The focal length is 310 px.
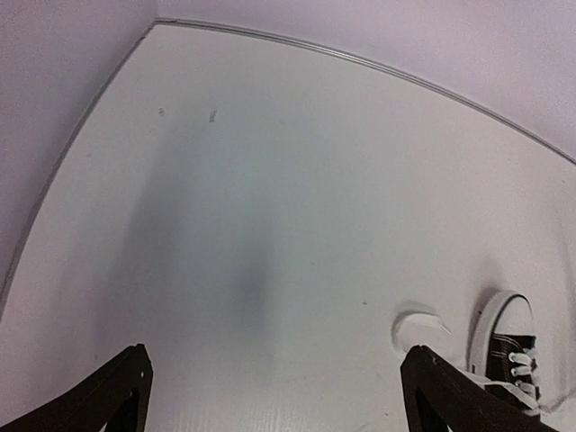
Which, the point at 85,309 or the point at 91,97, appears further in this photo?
the point at 91,97

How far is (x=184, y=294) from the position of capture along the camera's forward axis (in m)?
0.248

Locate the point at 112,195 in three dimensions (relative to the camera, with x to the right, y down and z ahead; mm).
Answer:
(-168, -15, 274)

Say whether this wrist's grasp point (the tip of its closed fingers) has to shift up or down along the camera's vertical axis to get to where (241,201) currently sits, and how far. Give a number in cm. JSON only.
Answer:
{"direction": "up", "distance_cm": 6.1}

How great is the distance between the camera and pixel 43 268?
0.746 feet

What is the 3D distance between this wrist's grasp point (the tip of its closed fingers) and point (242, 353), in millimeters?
159

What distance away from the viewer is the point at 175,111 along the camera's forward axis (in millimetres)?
336

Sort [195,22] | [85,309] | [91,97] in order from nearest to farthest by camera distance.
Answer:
[85,309] → [91,97] → [195,22]

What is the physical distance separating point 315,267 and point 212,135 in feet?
0.592

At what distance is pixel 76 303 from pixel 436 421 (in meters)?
0.275

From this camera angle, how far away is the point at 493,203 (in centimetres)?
37.1

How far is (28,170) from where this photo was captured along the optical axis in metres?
0.241

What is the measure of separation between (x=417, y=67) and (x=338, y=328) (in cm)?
47.6

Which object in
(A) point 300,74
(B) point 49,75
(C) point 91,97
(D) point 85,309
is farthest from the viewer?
(A) point 300,74

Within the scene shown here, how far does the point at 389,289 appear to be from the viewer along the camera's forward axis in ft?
0.933

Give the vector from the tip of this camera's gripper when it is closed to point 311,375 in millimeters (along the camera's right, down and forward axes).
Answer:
(27, 90, 142)

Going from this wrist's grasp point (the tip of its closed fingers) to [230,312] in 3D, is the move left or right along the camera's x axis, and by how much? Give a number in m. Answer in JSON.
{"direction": "left", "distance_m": 0.042}

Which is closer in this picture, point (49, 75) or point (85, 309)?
point (85, 309)

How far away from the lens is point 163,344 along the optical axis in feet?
0.738

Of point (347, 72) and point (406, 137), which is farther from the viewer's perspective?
point (347, 72)

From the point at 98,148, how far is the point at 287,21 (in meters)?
0.366

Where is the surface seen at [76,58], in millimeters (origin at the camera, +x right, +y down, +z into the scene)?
(-246, -184, 283)

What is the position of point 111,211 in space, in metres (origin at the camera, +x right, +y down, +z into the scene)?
(-0.164, 0.000, 0.267)

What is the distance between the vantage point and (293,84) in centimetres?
39.3

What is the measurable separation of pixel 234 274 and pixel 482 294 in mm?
287

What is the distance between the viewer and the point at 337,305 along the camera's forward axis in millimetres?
268

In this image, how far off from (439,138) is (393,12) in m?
0.220
